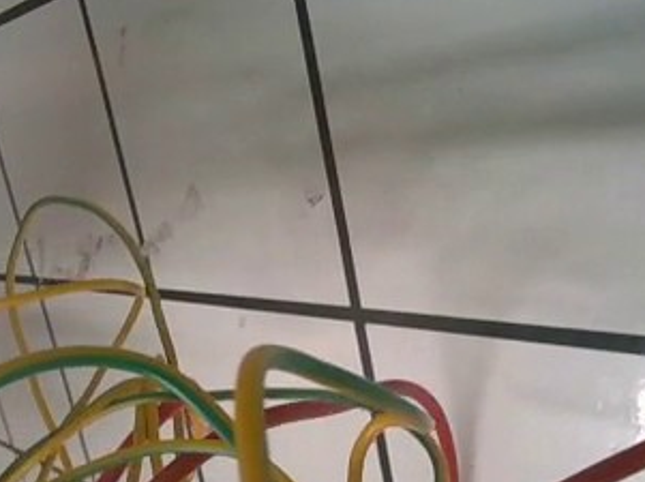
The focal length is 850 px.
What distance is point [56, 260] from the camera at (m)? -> 0.339
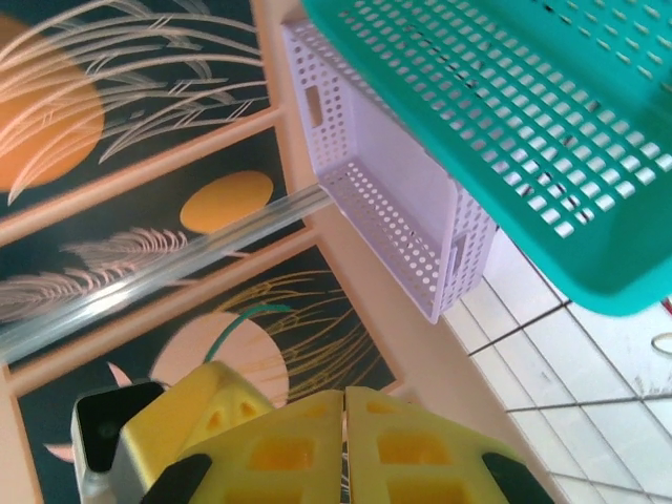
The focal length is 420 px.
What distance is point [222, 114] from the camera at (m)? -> 0.574
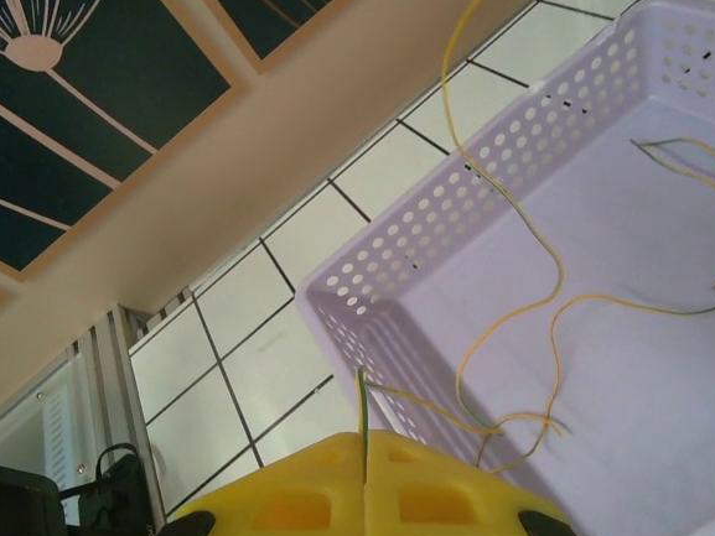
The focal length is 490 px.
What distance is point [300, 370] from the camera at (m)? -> 0.422
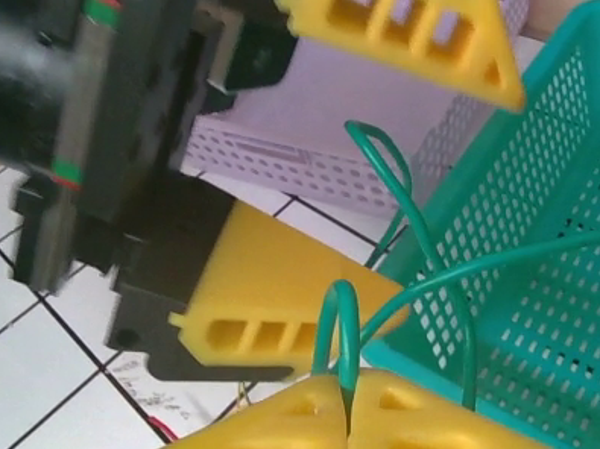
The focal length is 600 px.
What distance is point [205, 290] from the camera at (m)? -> 0.146
